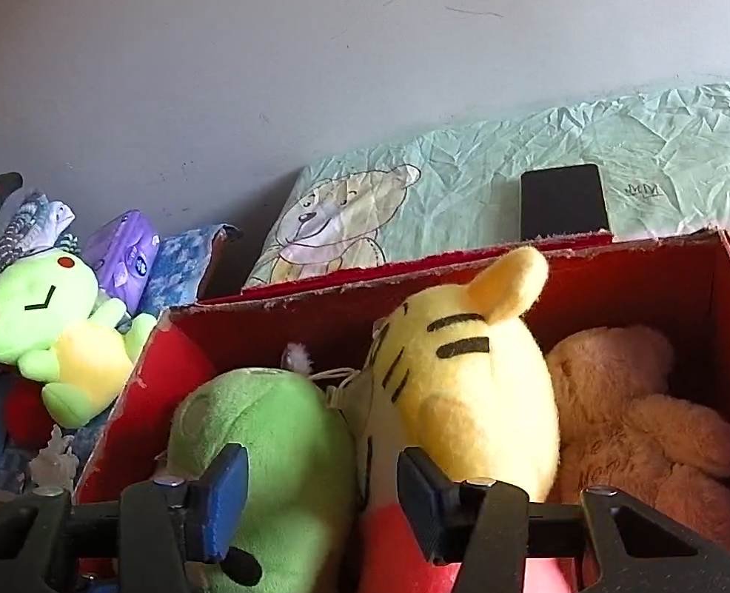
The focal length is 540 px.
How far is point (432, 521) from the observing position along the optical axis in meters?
0.100

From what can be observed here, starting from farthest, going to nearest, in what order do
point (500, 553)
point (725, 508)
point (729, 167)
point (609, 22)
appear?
point (609, 22)
point (729, 167)
point (725, 508)
point (500, 553)

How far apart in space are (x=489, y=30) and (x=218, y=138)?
1.196 feet

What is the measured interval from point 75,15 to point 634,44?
0.665 meters

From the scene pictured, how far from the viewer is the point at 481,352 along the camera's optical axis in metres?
0.174

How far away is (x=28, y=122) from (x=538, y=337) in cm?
78.3

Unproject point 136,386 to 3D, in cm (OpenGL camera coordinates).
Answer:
(-11.8, -4.6, -26.7)

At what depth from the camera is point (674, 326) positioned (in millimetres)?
228

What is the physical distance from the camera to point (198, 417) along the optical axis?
0.605ft

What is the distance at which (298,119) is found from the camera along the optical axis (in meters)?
0.647

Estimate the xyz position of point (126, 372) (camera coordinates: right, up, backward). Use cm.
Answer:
(-22.7, -7.2, -49.1)

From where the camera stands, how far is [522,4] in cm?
50.3

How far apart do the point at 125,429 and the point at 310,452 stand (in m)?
0.125

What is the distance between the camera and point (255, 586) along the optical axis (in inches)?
6.50

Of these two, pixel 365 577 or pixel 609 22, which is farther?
pixel 609 22

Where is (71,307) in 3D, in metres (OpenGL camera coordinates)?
(-0.275, -0.008, -0.467)

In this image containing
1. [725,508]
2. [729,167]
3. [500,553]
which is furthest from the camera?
[729,167]

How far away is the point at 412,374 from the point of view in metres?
0.177

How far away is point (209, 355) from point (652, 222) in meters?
0.344

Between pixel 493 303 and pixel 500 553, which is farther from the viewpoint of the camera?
pixel 493 303

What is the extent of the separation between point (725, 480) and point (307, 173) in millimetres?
579

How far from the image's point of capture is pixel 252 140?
0.676 m

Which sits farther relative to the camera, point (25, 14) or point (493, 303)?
point (25, 14)
